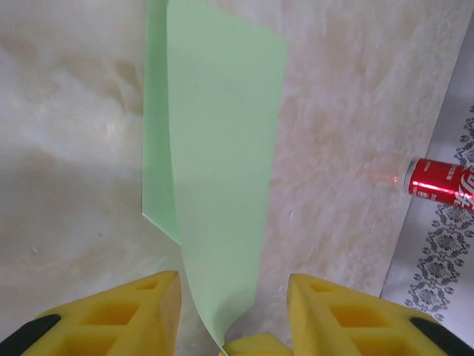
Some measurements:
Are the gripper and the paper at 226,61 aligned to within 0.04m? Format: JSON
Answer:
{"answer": false}
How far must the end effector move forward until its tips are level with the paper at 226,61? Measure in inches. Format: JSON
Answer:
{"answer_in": 3.9}
